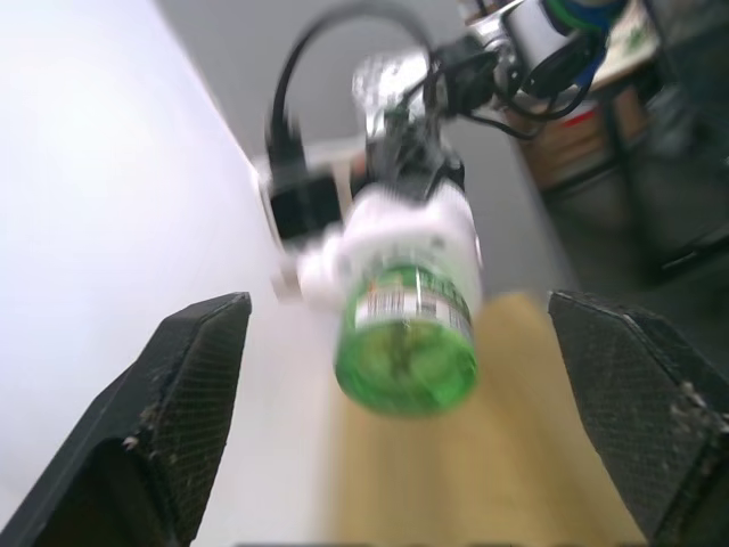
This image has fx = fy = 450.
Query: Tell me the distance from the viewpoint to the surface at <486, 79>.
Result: Approximately 32.7 cm.
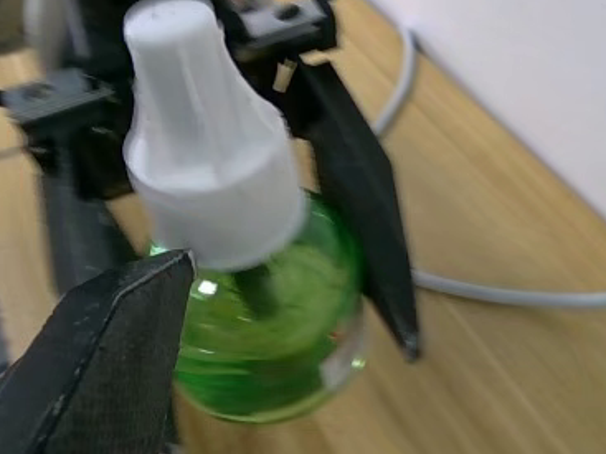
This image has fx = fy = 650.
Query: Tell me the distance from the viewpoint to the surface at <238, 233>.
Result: Approximately 11.1 cm.
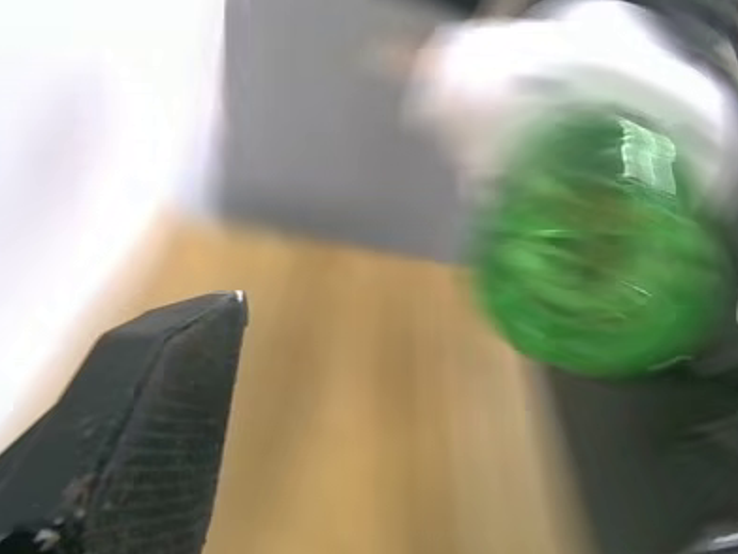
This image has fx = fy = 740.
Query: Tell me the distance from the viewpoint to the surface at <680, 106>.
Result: Approximately 13.8 cm.
